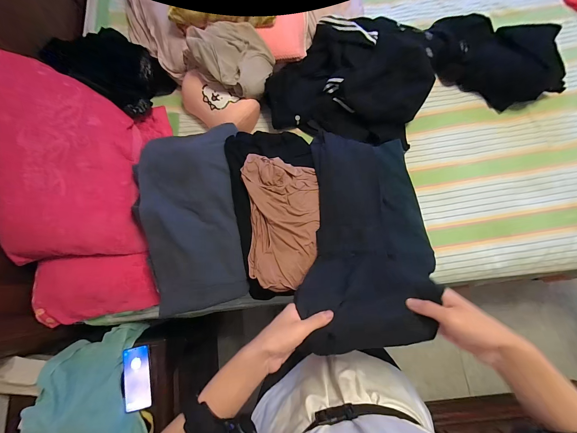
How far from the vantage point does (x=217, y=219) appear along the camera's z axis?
667mm

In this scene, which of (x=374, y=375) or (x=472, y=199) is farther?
(x=472, y=199)

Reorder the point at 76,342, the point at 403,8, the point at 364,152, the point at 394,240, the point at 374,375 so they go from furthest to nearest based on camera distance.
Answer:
the point at 403,8
the point at 76,342
the point at 364,152
the point at 394,240
the point at 374,375

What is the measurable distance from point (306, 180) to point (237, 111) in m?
0.34

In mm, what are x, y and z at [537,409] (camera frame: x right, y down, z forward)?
(286, 221, 288)

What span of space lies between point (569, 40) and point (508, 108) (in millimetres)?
367

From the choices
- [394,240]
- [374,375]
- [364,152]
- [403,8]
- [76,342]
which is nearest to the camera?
[374,375]

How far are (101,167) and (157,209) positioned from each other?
264 mm

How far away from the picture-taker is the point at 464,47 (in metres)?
0.85

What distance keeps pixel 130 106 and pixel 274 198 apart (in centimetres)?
61.3

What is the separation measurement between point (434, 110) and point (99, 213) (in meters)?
1.12

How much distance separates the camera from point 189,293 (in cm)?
62.5

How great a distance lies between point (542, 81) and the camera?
0.83 meters

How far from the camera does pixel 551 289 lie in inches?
49.29

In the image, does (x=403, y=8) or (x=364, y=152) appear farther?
(x=403, y=8)

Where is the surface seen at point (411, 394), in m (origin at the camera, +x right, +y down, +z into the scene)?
(0.209, 0.302, 0.427)

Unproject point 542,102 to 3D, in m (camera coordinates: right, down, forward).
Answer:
(0.860, -0.386, 0.851)

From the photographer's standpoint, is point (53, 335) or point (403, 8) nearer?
point (53, 335)

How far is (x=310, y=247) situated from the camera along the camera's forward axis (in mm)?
641

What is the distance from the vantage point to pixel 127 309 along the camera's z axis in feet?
2.30

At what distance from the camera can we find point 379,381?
43.0cm

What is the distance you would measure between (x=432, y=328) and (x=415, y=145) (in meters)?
0.68

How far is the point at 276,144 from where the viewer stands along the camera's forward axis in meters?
0.71
